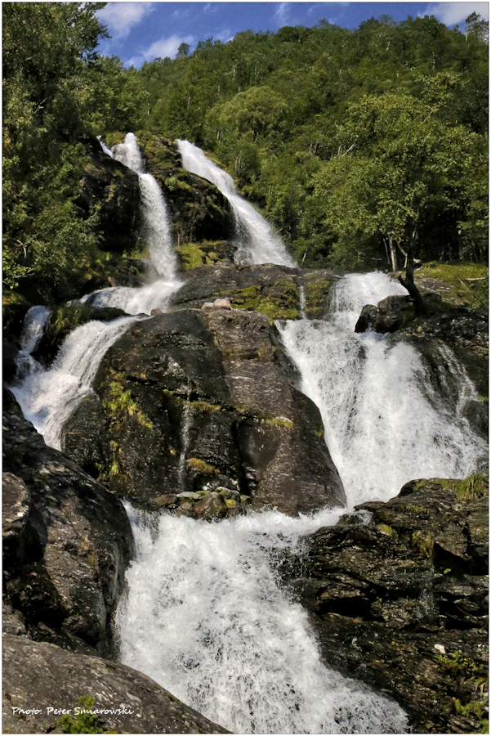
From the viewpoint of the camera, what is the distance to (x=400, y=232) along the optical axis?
859 inches

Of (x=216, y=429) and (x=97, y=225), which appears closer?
(x=216, y=429)

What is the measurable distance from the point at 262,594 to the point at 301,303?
61.2 feet

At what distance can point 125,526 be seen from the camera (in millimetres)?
12047

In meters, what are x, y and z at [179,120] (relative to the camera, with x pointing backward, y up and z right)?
(-63.38, 31.20, -8.36)

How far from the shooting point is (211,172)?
50531mm

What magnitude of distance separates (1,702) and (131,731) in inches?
63.1

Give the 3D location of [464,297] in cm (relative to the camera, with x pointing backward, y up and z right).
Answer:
(-2612, 368, 1140)

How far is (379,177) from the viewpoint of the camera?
22.4m

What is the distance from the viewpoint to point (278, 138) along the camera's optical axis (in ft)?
208

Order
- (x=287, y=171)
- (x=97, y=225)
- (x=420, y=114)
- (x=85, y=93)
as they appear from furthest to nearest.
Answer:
1. (x=287, y=171)
2. (x=97, y=225)
3. (x=420, y=114)
4. (x=85, y=93)

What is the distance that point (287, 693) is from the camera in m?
9.25

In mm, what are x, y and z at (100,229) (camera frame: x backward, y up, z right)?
(-35062, 9674, -10159)

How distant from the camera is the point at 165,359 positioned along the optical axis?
61.4 feet

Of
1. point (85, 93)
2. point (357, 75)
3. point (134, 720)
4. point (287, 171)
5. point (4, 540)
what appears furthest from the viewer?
point (357, 75)

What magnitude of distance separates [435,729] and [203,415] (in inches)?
434

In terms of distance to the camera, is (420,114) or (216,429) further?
(420,114)

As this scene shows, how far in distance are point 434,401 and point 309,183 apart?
32.0m

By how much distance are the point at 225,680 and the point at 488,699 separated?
470 cm

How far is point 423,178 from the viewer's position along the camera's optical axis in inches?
867

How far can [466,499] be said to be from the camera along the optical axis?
1185 centimetres

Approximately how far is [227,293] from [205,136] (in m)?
44.1

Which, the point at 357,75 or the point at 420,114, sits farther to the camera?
the point at 357,75
